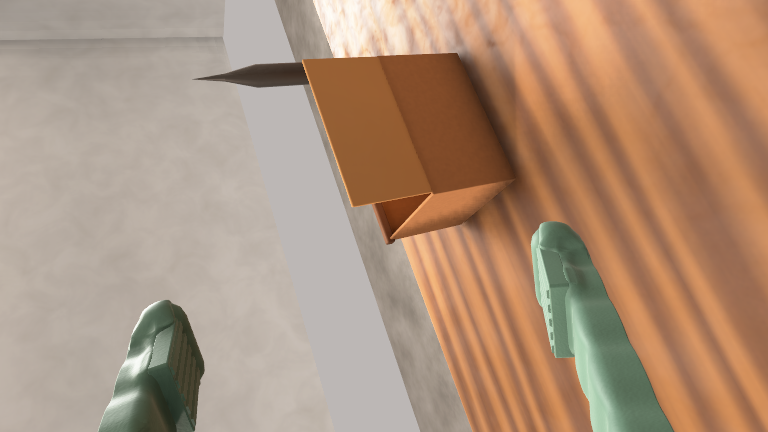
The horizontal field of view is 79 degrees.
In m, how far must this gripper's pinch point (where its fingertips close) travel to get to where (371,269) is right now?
2.85

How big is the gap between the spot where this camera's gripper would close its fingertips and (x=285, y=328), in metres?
4.90

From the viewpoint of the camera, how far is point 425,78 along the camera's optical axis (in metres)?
0.48

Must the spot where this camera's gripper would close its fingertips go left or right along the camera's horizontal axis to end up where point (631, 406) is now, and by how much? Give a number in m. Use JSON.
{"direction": "right", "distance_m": 0.055}

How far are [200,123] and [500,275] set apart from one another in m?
5.56

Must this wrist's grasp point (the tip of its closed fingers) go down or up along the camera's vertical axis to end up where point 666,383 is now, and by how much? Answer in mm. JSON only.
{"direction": "down", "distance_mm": 99}

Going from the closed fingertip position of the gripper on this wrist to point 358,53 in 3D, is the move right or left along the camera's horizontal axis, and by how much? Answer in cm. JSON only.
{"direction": "left", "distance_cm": 3.3}

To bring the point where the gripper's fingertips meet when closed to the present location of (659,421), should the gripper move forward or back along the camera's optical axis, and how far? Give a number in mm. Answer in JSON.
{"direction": "back", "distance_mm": 89}

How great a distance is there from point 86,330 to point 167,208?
1.38 meters

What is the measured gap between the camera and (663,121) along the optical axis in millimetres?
328

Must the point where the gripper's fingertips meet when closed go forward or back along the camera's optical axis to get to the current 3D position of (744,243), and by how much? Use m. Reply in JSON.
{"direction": "forward", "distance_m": 0.122}

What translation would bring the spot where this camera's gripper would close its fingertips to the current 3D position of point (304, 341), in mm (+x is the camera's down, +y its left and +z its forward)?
(1269, 816, 4671)

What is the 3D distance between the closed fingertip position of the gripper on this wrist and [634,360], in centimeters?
9.6

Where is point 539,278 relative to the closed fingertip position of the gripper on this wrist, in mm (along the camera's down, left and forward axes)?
(-9, -61, -11)

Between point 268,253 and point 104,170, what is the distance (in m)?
1.89

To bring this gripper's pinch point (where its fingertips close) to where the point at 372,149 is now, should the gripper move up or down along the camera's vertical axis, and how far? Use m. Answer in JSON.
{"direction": "up", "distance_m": 0.091}

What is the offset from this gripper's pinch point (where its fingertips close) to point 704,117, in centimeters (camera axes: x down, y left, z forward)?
(-9.5, -21.5, 13.0)

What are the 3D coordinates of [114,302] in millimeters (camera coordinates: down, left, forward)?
(816, 2542, 4414)

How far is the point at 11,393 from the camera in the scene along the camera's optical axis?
12.756 ft

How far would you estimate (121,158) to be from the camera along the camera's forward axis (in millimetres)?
4993
